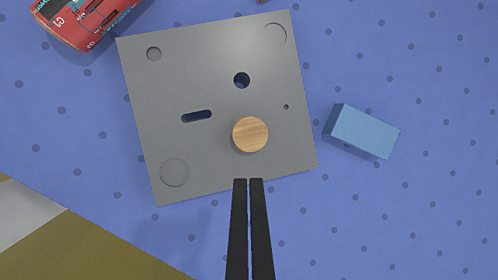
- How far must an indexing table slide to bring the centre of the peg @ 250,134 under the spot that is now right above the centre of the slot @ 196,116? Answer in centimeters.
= 7
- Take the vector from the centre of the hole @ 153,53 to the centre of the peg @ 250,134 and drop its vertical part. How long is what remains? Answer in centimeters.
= 15
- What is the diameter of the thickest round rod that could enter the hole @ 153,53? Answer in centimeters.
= 2
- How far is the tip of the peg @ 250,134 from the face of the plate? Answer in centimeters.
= 2
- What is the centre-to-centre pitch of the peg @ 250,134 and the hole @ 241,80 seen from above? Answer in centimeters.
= 7
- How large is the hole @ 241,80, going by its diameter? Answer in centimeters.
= 2
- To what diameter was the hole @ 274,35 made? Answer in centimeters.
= 3
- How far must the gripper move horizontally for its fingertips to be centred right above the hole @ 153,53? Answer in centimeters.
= 14
